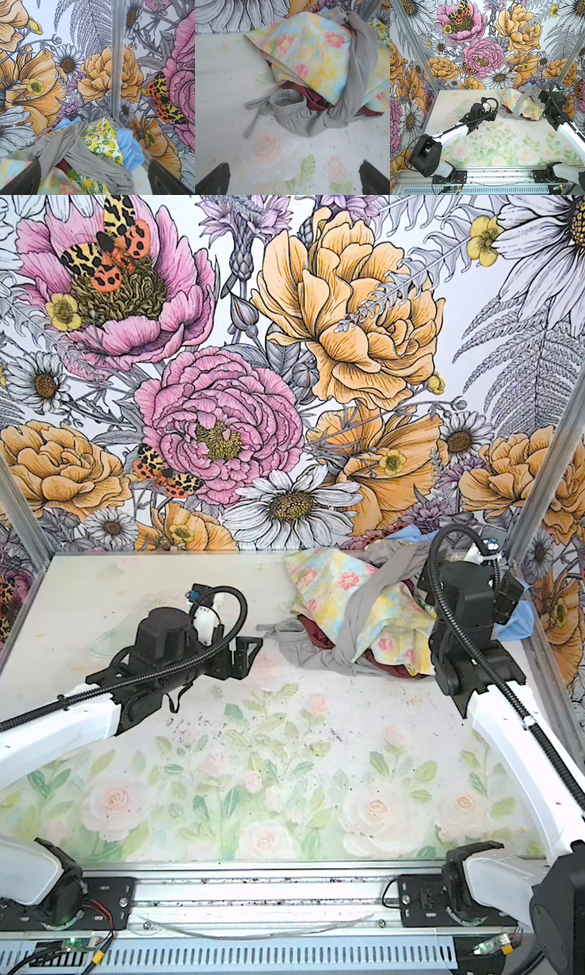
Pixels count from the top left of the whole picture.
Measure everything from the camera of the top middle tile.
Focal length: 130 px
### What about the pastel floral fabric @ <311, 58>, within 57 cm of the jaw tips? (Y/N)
Y

